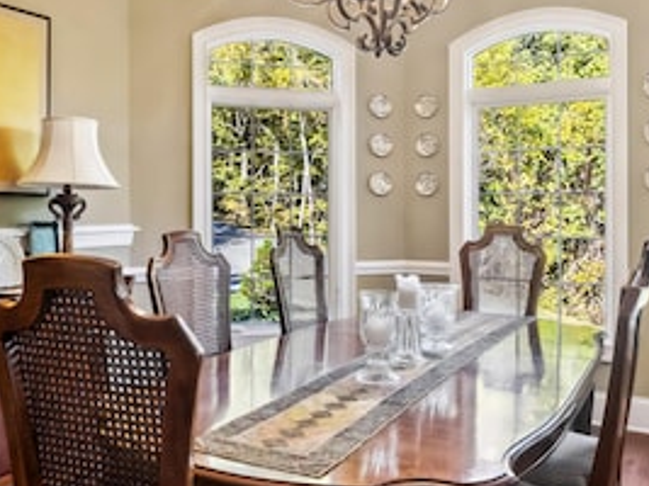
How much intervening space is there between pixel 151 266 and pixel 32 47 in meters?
1.79

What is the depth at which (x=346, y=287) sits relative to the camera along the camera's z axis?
16.0 ft

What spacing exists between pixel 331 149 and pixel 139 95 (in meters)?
1.35

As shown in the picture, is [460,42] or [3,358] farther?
[460,42]

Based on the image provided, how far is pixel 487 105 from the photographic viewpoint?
475cm

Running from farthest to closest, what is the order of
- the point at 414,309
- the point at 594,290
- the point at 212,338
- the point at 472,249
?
the point at 594,290 > the point at 472,249 > the point at 212,338 > the point at 414,309

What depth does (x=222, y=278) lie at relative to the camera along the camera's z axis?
3.02 m

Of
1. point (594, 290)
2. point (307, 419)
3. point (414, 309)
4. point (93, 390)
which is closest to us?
point (93, 390)

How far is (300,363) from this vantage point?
2404 millimetres

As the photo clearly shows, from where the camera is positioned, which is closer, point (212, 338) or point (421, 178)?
point (212, 338)

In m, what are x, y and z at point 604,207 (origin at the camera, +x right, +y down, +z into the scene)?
(1.79, -0.23, 4.41)

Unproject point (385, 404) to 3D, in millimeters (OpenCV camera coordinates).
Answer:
(167, 441, 1913)

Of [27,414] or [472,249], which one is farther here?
[472,249]

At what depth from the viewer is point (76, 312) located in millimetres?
1278

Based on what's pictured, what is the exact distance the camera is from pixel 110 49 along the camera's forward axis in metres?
4.19

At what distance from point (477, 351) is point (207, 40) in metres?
2.89

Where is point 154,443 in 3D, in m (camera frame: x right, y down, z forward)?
(-0.30, 0.36, 1.26)

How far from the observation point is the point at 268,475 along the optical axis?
1452 mm

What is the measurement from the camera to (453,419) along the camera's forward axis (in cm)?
181

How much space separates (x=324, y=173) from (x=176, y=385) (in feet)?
12.5

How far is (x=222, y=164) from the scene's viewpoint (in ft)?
15.2

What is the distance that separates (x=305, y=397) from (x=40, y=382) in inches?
32.4

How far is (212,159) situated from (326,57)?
1.10m
